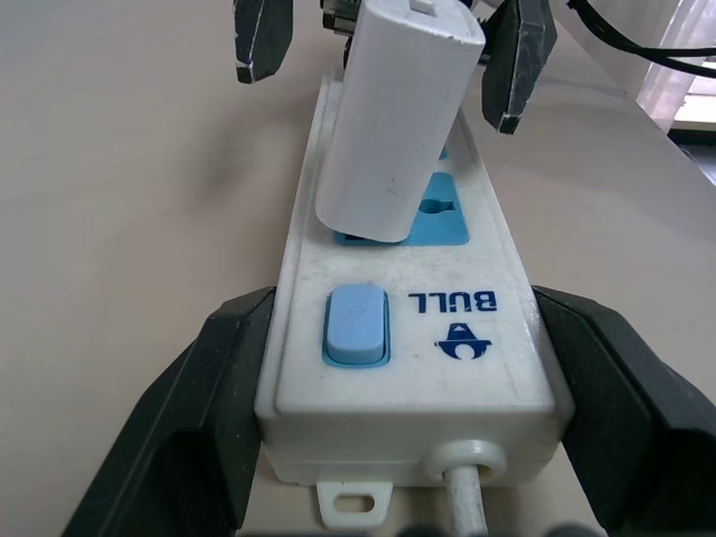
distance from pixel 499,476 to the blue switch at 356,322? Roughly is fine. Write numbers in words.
four centimetres
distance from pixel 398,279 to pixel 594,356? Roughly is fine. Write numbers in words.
four centimetres
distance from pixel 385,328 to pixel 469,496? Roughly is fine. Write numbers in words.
three centimetres
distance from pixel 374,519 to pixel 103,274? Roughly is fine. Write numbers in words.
eleven centimetres
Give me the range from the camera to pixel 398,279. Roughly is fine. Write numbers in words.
ten centimetres
